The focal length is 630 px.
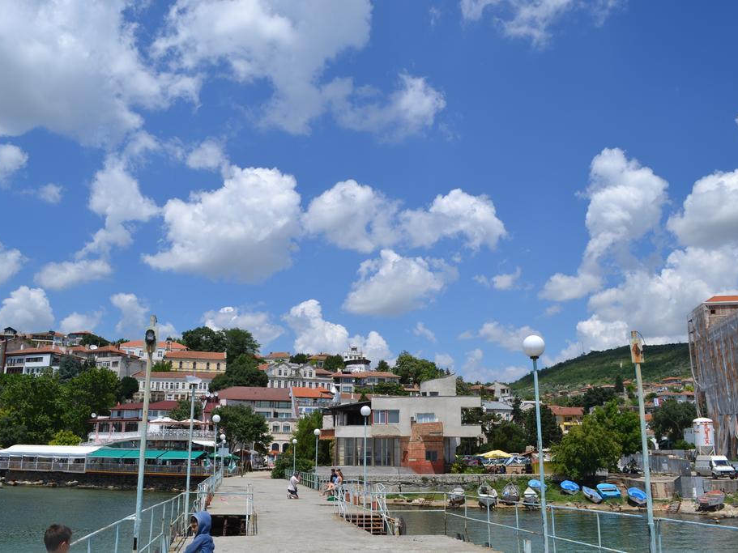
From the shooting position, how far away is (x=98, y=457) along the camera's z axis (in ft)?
221

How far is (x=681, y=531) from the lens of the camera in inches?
1528

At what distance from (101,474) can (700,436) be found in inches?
2590

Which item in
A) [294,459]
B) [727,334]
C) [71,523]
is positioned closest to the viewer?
[71,523]

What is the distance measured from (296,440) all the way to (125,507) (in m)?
17.0

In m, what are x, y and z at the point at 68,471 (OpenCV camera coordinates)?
(-32.21, 20.93, 67.15)

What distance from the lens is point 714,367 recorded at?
2889 inches

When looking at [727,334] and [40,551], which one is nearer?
[40,551]

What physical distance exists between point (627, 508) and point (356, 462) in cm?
2217

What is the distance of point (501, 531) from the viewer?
118 ft

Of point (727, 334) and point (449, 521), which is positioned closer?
point (449, 521)

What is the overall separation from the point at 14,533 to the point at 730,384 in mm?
66962

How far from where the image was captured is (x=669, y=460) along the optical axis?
2494 inches

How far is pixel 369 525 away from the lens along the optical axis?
862 inches

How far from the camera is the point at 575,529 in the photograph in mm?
38144

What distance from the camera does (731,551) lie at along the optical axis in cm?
2973

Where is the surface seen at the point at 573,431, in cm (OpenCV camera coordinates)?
(1796, 1358, 5582)

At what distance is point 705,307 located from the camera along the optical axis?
255 feet

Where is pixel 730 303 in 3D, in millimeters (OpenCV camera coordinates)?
(43931, 3262, 77779)

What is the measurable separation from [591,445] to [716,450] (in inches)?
1072

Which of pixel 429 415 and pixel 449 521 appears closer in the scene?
pixel 449 521

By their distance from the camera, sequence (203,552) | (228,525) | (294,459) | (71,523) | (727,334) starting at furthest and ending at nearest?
(727,334), (294,459), (71,523), (228,525), (203,552)

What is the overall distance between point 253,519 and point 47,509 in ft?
102
